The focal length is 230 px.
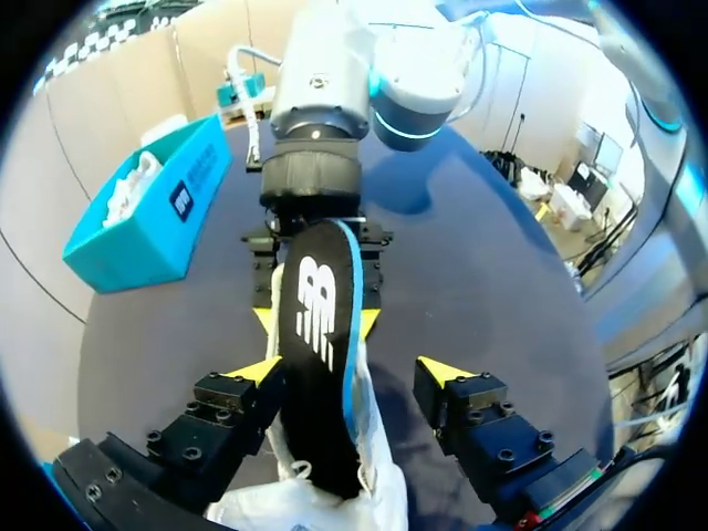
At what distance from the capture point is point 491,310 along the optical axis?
0.845 feet

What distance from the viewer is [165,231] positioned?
251mm

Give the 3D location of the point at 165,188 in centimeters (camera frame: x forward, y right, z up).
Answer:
(24.5, -27.2, 12.0)

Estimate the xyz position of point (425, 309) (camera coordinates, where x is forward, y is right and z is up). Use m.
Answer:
(0.264, 0.087, -0.045)

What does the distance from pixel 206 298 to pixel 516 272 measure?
0.448 metres

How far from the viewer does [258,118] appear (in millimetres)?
1327

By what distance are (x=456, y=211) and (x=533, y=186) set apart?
198.5 cm

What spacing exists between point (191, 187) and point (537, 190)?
93.15 inches

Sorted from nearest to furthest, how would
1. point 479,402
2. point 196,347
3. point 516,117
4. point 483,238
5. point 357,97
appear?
point 479,402
point 357,97
point 196,347
point 483,238
point 516,117

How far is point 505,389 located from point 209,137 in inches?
22.30

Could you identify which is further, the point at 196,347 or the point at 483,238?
the point at 483,238

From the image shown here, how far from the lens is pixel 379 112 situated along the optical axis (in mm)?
239

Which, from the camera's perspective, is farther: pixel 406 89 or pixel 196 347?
pixel 196 347

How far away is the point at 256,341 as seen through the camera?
24.6 cm

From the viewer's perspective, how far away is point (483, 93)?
1.335m

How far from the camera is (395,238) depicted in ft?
1.069

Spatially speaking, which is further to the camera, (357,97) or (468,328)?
(468,328)

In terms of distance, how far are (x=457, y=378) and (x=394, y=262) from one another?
0.232 m

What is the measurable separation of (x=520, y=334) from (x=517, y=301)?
0.049 meters

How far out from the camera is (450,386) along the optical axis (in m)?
0.072

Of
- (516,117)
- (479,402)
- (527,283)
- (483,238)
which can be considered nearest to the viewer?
(479,402)

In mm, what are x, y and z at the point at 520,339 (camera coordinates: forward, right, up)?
(232, 214, -86)

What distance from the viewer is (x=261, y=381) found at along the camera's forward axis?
79 mm
